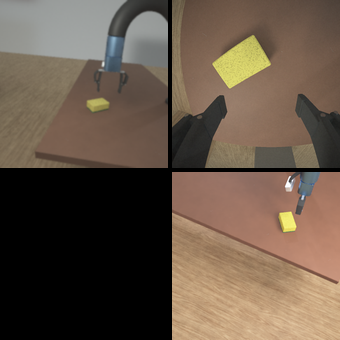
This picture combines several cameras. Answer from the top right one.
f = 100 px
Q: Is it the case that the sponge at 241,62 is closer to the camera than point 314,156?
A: Yes
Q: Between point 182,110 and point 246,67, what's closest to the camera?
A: Point 246,67
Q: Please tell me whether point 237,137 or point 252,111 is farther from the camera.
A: Point 237,137
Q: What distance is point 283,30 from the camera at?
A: Approx. 7 inches
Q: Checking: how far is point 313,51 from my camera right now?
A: Approx. 7 inches
